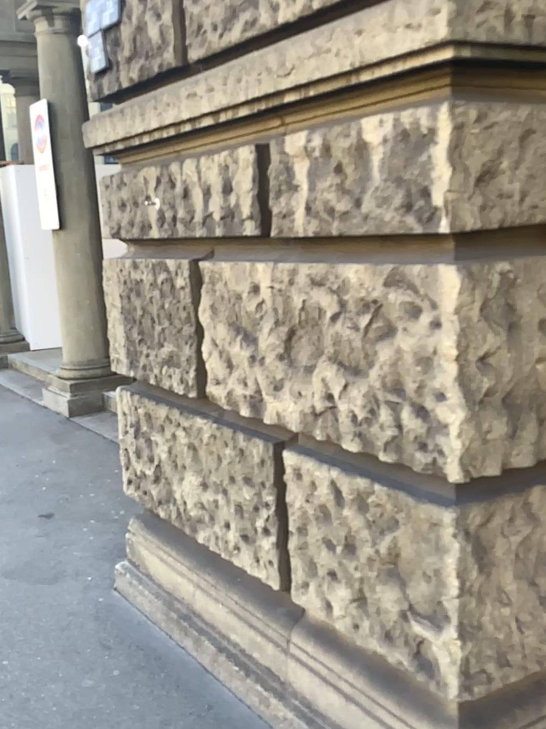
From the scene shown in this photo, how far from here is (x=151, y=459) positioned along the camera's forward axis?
3091mm

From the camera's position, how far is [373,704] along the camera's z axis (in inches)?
83.4

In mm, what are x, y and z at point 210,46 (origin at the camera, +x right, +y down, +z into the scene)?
(-176, -897, 2352)

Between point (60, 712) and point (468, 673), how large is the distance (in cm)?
135

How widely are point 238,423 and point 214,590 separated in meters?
0.67

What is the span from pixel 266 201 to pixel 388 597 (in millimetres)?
1044

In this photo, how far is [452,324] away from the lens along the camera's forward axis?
173cm

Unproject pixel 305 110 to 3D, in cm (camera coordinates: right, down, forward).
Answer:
(8, -64, 211)

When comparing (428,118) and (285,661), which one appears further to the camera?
(285,661)

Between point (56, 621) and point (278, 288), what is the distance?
1738 millimetres

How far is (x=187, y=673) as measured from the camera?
272 cm

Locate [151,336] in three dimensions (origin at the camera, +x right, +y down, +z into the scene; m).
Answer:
(-0.43, -0.10, 2.93)

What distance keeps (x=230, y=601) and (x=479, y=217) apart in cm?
158

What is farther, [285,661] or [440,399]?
[285,661]

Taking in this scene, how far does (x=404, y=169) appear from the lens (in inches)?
68.7

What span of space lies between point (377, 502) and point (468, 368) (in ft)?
1.41

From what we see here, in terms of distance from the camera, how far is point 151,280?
2.87 m

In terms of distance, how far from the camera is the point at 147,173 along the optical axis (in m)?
2.81

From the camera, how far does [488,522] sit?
181 cm

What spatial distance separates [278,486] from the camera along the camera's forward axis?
7.65 ft
